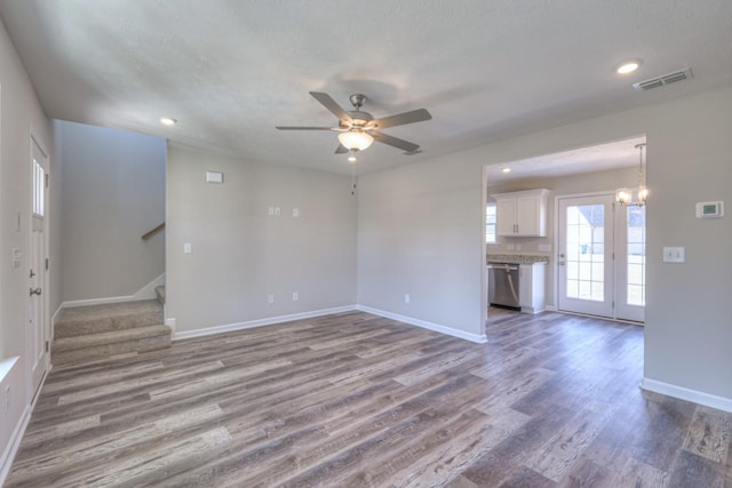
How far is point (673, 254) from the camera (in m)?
2.847
